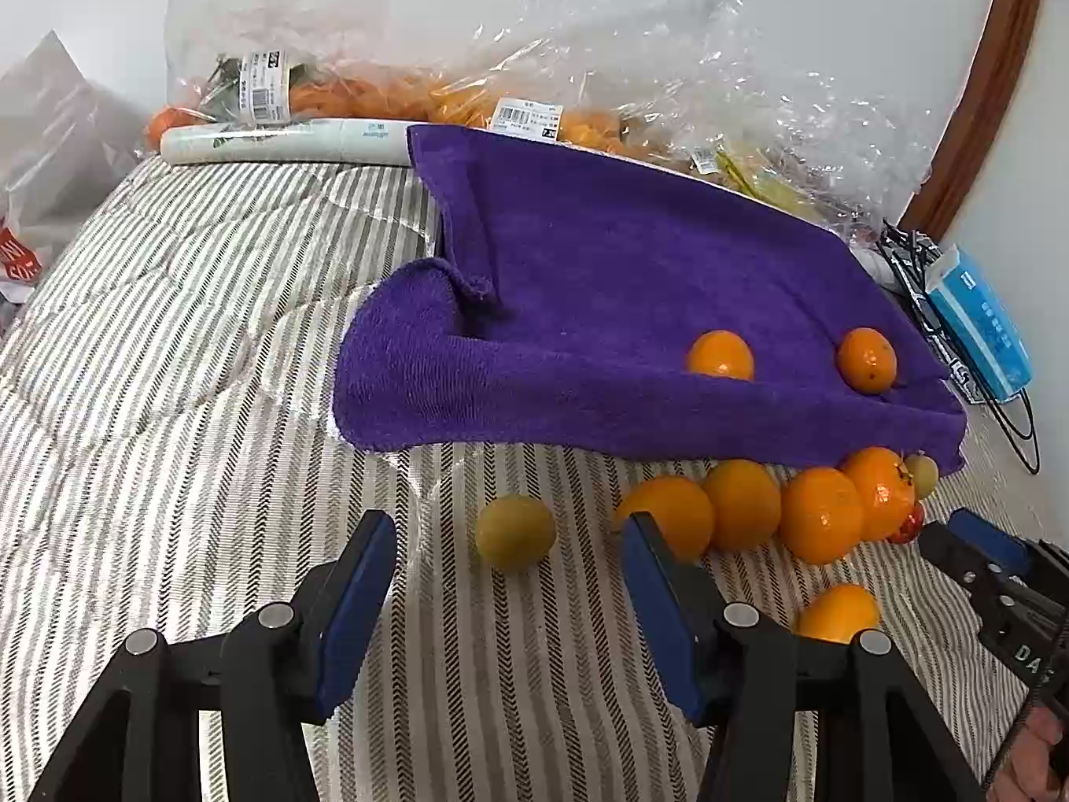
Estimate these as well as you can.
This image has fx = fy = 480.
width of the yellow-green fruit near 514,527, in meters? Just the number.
0.024

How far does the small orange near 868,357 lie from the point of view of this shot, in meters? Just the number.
0.231

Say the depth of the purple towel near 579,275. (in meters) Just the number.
0.253

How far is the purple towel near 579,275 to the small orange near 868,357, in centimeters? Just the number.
18.4

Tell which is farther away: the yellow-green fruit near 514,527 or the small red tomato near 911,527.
small red tomato

